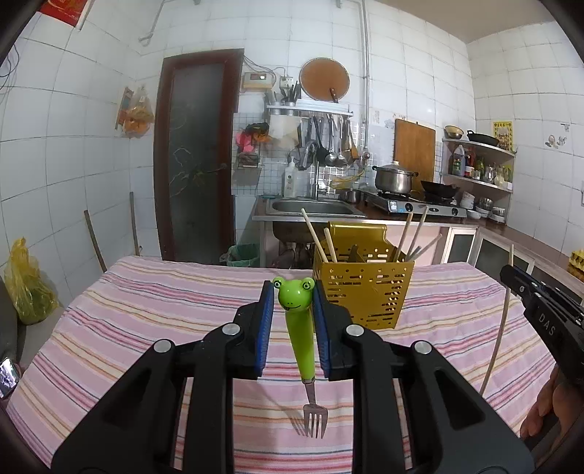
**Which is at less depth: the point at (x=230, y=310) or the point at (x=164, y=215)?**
The point at (x=230, y=310)

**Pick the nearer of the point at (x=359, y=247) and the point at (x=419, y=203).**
The point at (x=359, y=247)

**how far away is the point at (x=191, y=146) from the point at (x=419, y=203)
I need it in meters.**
Roughly 1.59m

